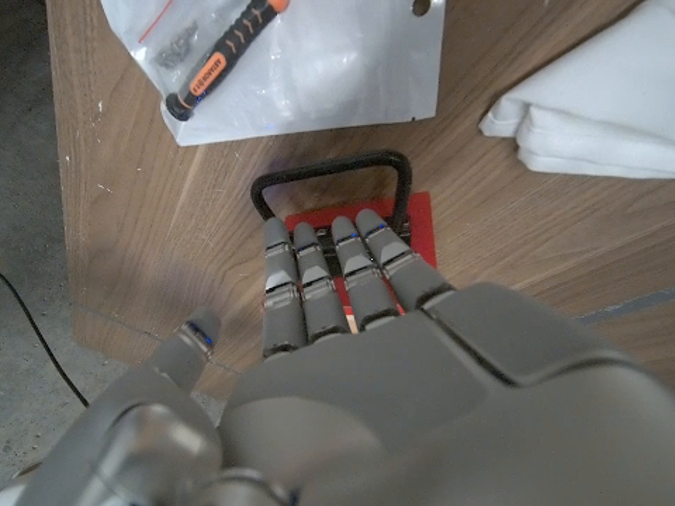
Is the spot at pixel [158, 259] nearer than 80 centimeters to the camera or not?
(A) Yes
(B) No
A
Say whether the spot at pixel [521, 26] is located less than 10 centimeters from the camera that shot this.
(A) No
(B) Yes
A
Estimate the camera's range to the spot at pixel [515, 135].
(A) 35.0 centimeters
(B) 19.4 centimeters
B
